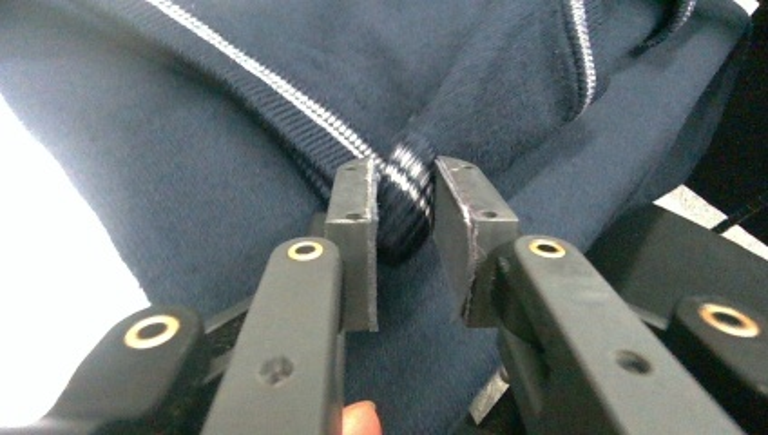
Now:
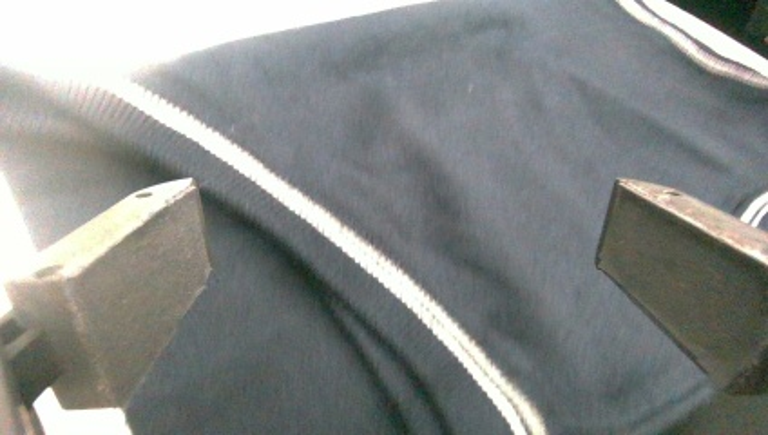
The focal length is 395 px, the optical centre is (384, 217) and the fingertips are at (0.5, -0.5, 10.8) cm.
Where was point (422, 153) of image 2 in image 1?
[381, 41]
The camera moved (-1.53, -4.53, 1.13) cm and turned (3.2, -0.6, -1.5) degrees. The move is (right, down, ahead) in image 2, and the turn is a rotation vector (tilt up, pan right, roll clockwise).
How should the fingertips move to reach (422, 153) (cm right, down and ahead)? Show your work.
Same point in image 1: (381, 41)
Lens distortion: small
With the camera's turn undone = (381, 41) rotated by (-3.2, 0.6, 1.5) degrees = (389, 67)
Parallax in y = 67 - 153 = -86 px
Pixels from centre = 67 - 217 = -150 px
Depth = (focal length · move down - pixels from centre · move ahead) / parallax = (395 · (-4.53) - (-150) · 1.13) / (-86) = (-1789.35 - (-169.5)) / (-86) = -1619.85 / (-86) = 18.8 cm
Right of the camera = (x - centre x) · depth / focal length = (422 - 384) · 18.8 / 395 = 1.8 cm
Down from the camera = (y - centre y) · depth / focal length = (153 - 217) · 18.8 / 395 = -3.0 cm
Offset = (right, down, depth) - fingertips = (1.8, -3.0, 18.8) - (0.5, -0.5, 10.8) = (1.3, -2.5, 8.0) cm
Between the fingers? no
